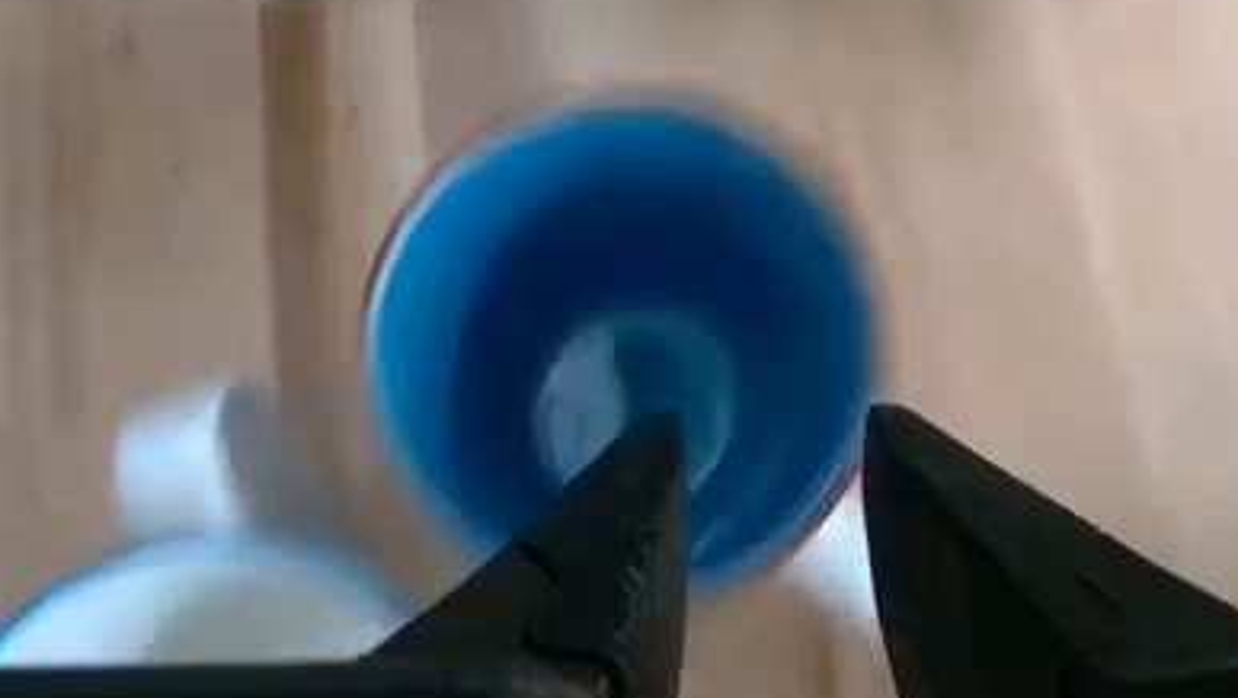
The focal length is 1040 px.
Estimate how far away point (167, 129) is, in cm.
28.7
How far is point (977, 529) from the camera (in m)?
0.08
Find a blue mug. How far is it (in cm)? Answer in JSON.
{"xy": [619, 276], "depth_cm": 25.5}
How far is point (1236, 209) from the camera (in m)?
0.29
